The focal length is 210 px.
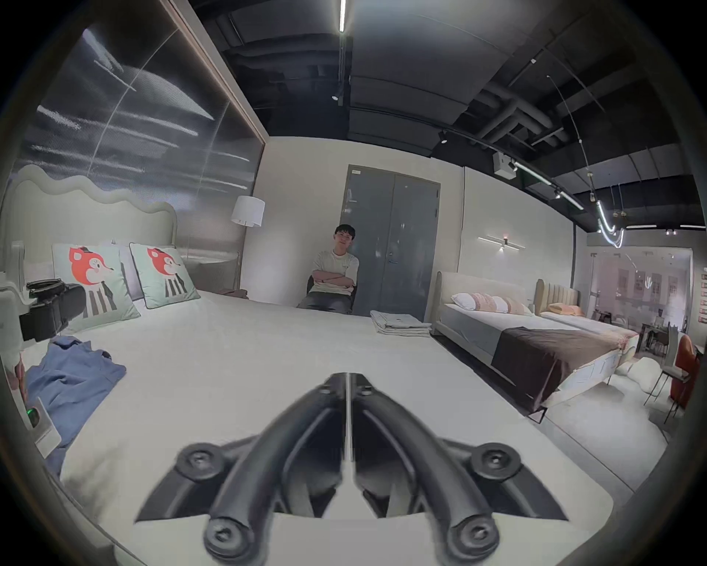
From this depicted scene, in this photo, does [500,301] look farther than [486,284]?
No

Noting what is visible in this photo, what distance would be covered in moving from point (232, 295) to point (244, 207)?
96.6cm

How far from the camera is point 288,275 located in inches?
110.29

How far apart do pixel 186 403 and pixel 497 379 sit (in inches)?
78.09

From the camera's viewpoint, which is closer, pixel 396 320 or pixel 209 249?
pixel 396 320

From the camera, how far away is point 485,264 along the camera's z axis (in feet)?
9.79

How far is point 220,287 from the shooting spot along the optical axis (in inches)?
88.83

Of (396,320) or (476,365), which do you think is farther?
(476,365)

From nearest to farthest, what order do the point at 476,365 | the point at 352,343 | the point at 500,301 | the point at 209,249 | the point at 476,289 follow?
the point at 352,343
the point at 476,365
the point at 209,249
the point at 500,301
the point at 476,289

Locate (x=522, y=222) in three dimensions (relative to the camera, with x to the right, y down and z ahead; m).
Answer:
(3.175, -1.158, 2.983)

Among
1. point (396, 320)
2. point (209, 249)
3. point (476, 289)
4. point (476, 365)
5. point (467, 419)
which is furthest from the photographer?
point (476, 289)

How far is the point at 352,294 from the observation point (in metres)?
1.91

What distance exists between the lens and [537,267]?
10.079ft

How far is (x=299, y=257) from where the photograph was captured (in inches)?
110.26

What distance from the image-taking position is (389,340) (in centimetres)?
94.4

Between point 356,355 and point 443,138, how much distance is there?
2.60m

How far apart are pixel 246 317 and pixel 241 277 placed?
210.4 centimetres

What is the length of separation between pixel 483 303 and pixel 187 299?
3.07 metres

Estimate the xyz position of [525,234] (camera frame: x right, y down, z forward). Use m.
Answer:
(3.241, -0.926, 3.005)

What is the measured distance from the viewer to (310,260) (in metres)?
2.82

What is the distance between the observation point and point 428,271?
2979 millimetres

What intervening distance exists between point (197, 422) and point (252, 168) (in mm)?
3200

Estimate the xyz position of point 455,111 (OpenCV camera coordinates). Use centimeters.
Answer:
(115.1, -194.9, 163.9)
